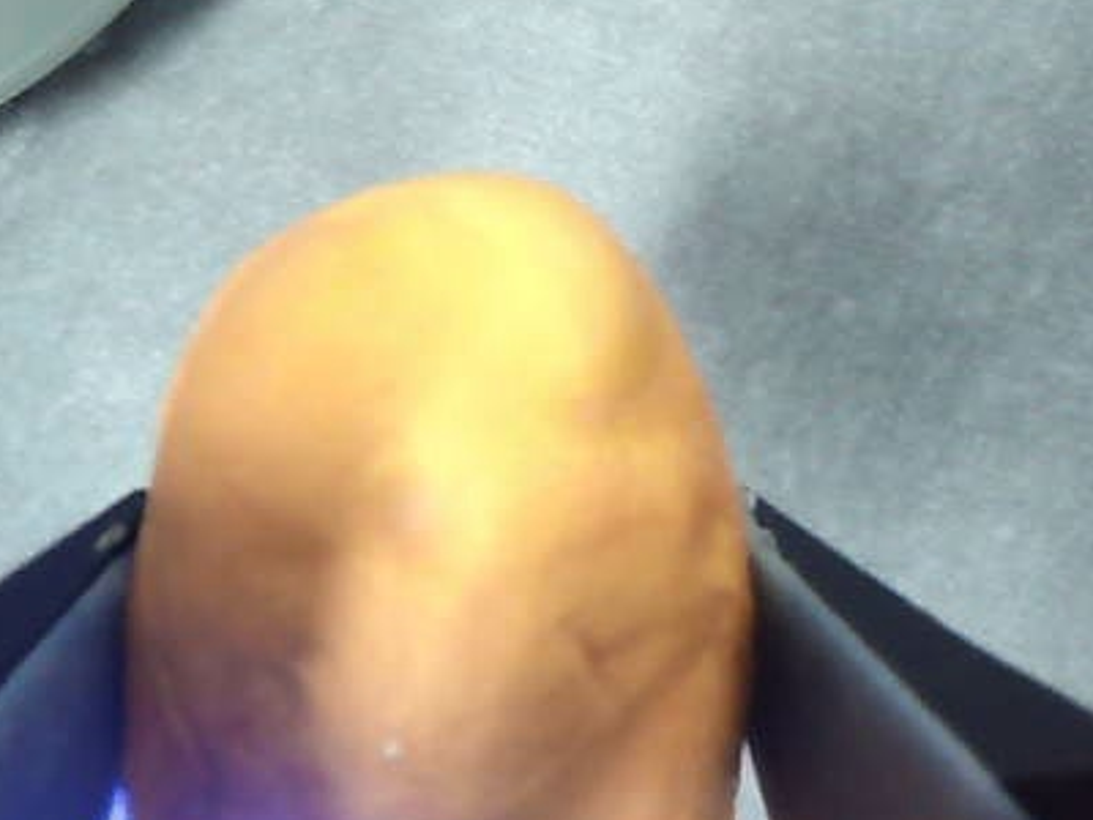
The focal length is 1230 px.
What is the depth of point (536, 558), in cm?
9.0
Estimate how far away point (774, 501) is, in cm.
25.5
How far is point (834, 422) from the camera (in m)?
0.255
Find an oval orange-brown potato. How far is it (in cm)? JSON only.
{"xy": [433, 537], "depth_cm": 8.9}
